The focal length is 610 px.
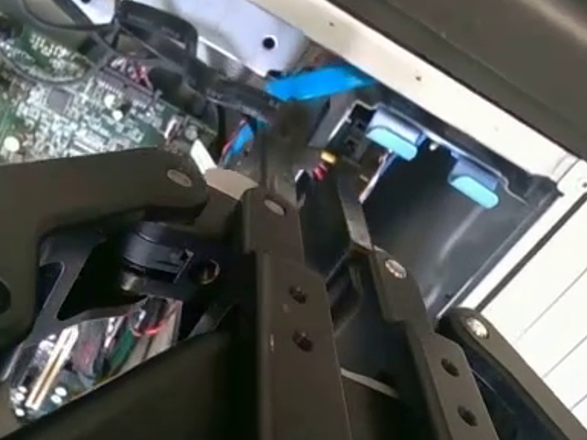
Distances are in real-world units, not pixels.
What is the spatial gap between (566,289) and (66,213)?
0.374m

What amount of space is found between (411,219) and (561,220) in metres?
0.091

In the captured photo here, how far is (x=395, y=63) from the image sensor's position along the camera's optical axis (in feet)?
0.545

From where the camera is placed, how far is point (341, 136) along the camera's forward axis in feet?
0.645

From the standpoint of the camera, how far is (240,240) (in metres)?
0.107

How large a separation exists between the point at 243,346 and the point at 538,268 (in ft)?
1.124

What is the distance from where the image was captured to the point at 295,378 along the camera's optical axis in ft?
0.254

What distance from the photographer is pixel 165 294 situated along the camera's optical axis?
10.9 cm

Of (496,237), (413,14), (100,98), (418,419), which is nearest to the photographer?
(418,419)

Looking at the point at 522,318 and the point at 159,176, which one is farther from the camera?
the point at 522,318

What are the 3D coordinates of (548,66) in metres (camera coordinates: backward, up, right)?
(-0.165, 0.042, 0.069)

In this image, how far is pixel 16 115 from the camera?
337mm

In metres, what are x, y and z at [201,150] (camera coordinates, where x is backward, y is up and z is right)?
(-0.293, 0.034, -0.045)

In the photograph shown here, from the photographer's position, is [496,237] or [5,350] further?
[496,237]

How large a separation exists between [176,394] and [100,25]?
28.3cm

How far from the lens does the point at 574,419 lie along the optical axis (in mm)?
104

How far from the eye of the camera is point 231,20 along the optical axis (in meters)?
0.232

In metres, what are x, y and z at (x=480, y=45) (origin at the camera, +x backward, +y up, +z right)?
(-0.162, 0.047, 0.050)

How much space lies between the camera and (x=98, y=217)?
0.297ft

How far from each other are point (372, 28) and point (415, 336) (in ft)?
0.309

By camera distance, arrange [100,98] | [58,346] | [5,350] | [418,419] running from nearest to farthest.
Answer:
[5,350] < [418,419] < [100,98] < [58,346]

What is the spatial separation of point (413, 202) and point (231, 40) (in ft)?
0.369
